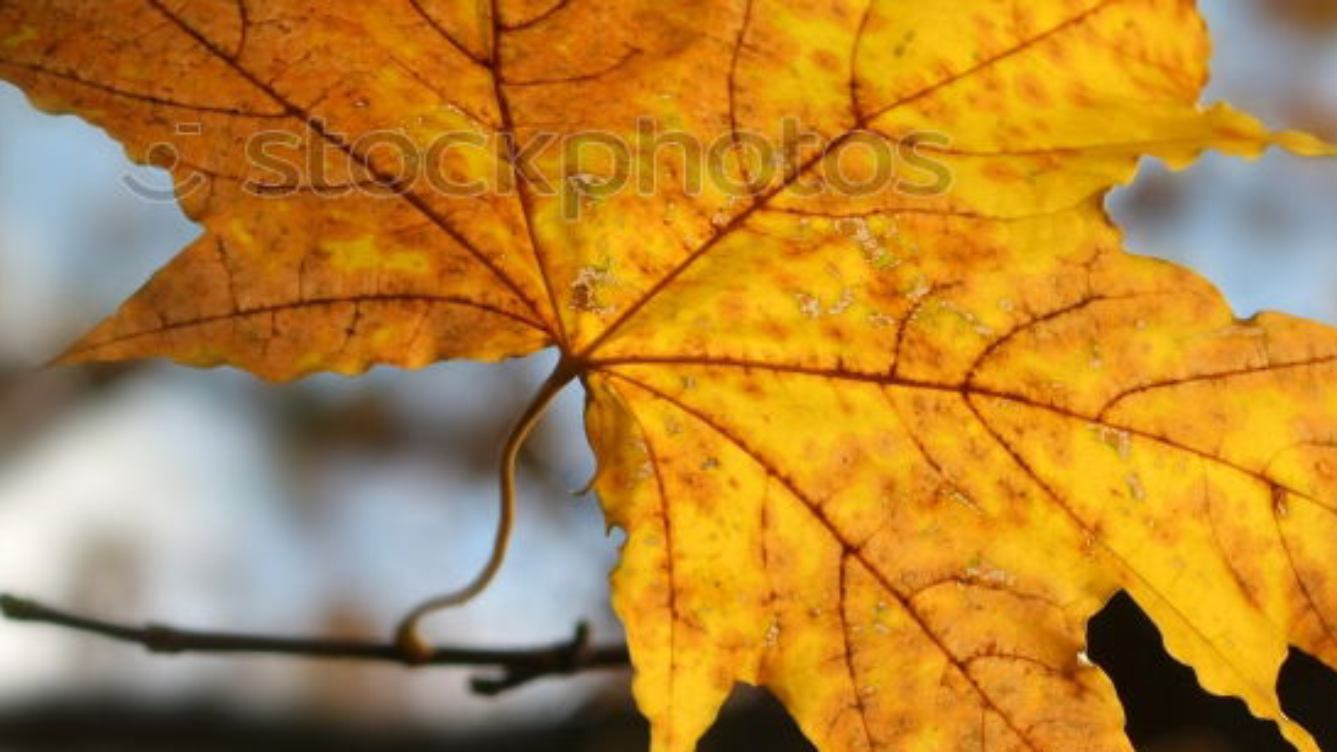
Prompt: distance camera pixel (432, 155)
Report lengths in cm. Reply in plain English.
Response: Roughly 18.0 centimetres from the viewpoint.

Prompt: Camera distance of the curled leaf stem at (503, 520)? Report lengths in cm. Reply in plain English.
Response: Roughly 17.4 centimetres from the viewpoint.

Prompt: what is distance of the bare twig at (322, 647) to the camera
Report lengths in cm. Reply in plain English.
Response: Estimated at 18.1 centimetres.

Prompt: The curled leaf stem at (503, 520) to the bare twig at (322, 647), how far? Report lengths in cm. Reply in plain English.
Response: ~2.1 centimetres

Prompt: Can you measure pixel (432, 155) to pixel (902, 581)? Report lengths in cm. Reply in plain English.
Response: Best guess: 5.5 centimetres.

